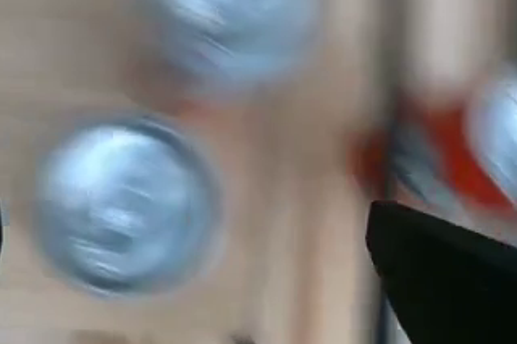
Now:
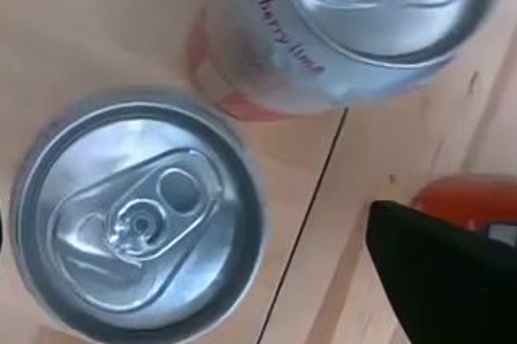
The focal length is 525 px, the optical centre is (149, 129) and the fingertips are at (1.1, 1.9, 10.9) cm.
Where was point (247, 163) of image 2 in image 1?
[198, 150]
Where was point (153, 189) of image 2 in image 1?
[135, 188]
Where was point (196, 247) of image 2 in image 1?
[176, 219]
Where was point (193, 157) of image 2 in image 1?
[157, 159]
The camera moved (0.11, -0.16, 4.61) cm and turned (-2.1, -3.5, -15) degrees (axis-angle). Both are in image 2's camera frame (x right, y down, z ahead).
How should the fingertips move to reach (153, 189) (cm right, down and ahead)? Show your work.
Same point in image 1: (135, 188)
Lens distortion: small
Corrected for the turn = (135, 188) rotated by (2.1, 3.5, 15) degrees = (154, 167)
Disparity in y = 167 - 189 = -22 px
Pixels from centre = 167 - 129 = 38 px
Depth = (focal length * move down - pixels from centre * move ahead) / disparity = (525 * (-0.16) - 38 * 4.61) / (-22) = (-84 - 175.18) / (-22) = -259.18 / (-22) = 11.8 cm
Right of the camera = (x - centre x) * depth / focal length = (153 - 149) * 11.8 / 525 = 0.1 cm
Down from the camera = (y - centre y) * depth / focal length = (189 - 129) * 11.8 / 525 = 1.3 cm
From the fingertips = (right, down, depth) - fingertips = (0.1, 1.3, 11.8) - (1.1, 1.9, 10.9) = (-1.0, -0.6, 0.9) cm
Between the fingers? maybe
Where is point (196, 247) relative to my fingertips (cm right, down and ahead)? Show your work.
Same point in image 1: (176, 219)
Lens distortion: small
Corrected for the turn = (176, 219) rotated by (2.1, 3.5, 15) degrees = (186, 208)
Disparity in y = 208 - 247 = -39 px
Pixels from centre = 208 - 129 = 79 px
Depth = (focal length * move down - pixels from centre * move ahead) / disparity = (525 * (-0.16) - 79 * 4.61) / (-39) = (-84 - 364.19) / (-39) = -448.19 / (-39) = 11.5 cm
Right of the camera = (x - centre x) * depth / focal length = (196 - 149) * 11.5 / 525 = 1.0 cm
Down from the camera = (y - centre y) * depth / focal length = (247 - 129) * 11.5 / 525 = 2.6 cm
From the fingertips = (right, down, depth) - fingertips = (1.0, 2.6, 11.5) - (1.1, 1.9, 10.9) = (-0.1, 0.7, 0.6) cm
Between the fingers? yes
